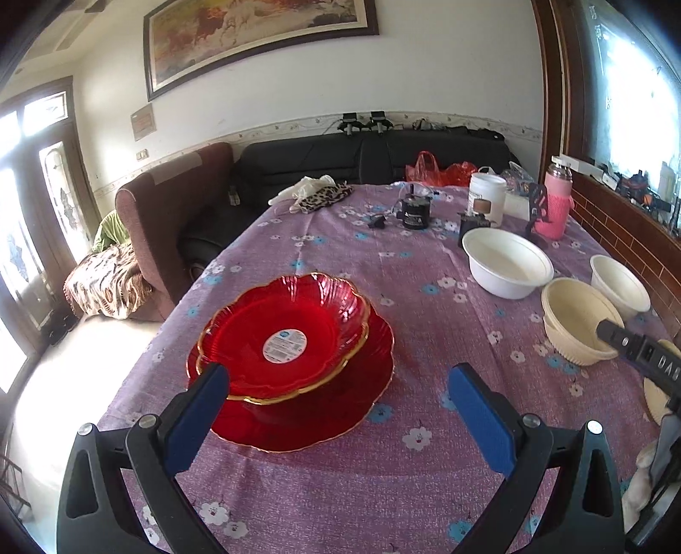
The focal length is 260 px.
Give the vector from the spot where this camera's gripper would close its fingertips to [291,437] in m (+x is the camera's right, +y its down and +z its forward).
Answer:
(-0.034, 0.074, 0.035)

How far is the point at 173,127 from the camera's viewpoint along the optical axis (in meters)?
1.567

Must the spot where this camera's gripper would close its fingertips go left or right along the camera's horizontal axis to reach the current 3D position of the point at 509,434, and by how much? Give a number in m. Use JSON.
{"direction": "right", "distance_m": 0.052}

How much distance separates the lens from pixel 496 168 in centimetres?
126.4

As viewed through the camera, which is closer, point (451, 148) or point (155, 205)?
point (155, 205)

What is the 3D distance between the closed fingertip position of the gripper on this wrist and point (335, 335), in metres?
0.104

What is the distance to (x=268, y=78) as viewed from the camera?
1.341 metres

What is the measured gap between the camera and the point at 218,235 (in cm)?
128.2

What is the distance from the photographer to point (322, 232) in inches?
20.75

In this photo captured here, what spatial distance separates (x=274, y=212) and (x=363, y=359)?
528 millimetres

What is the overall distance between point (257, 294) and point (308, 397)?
14.5 cm

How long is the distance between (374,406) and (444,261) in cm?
26.7

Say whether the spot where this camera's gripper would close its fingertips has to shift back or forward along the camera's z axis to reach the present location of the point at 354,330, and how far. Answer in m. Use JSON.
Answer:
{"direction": "forward", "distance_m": 0.082}

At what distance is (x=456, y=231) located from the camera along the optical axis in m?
0.490

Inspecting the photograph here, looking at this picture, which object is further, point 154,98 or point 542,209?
point 154,98

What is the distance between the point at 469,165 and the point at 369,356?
1.253m

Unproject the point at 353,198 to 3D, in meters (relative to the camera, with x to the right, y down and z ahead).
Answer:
(0.037, -0.236, 0.670)

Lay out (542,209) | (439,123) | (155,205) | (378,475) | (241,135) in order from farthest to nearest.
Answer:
(241,135), (439,123), (155,205), (542,209), (378,475)

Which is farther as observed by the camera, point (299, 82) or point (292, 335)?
point (299, 82)

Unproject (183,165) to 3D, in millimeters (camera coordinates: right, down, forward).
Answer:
(-908, -709, 1206)

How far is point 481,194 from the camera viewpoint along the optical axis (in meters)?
0.461

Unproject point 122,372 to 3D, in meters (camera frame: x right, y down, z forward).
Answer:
(-1.337, 0.522, 1.135)

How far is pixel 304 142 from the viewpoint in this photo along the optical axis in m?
1.471

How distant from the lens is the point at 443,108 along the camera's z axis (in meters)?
1.349

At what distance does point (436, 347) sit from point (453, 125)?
1.751 metres

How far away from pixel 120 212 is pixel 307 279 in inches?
52.49

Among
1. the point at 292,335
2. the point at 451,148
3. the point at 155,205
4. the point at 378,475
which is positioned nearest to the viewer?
the point at 378,475
